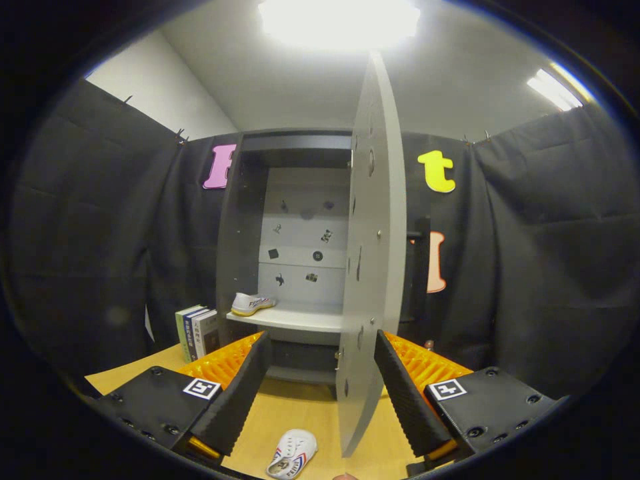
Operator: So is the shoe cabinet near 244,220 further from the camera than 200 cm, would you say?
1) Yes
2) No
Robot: 2
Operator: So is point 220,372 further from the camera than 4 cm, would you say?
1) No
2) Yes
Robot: 2
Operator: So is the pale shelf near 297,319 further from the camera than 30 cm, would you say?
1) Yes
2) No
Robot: 1
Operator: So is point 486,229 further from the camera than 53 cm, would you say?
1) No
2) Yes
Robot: 2
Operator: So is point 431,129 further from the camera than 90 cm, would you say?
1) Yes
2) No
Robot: 1
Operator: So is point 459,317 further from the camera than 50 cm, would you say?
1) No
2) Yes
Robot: 2
